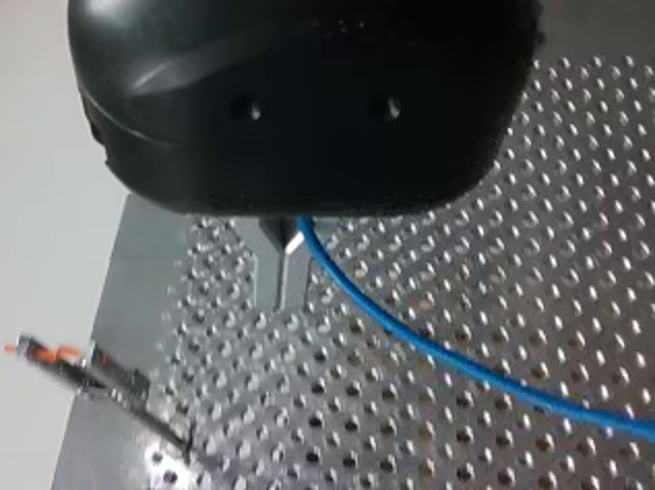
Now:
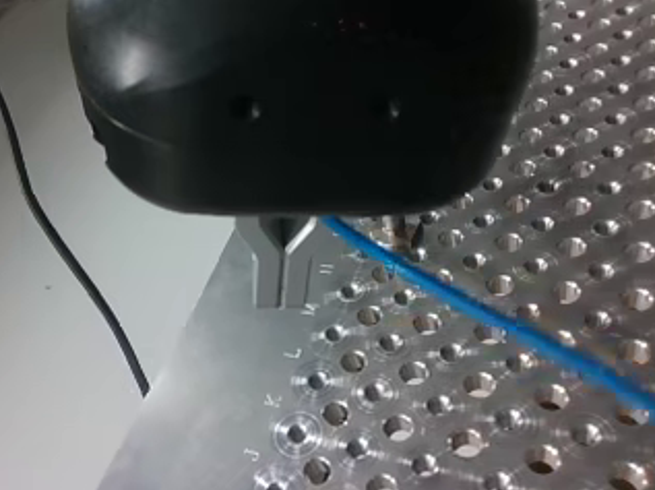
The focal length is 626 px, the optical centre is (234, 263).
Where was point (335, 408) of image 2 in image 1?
out of view
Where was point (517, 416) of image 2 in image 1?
out of view
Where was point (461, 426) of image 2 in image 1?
out of view
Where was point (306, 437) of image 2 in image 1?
out of view
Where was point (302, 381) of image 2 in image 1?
out of view
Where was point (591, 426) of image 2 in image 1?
out of view
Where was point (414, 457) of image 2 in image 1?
out of view
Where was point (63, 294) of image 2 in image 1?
out of view
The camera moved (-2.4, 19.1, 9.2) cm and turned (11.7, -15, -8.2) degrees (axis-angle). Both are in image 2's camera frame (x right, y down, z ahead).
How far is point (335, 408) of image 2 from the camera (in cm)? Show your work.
Match in image 1: out of view, so can't triangulate
Depth by eye ~ 20.6 cm
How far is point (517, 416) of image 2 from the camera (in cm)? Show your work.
Match in image 1: out of view, so can't triangulate
Depth by eye ~ 18.5 cm
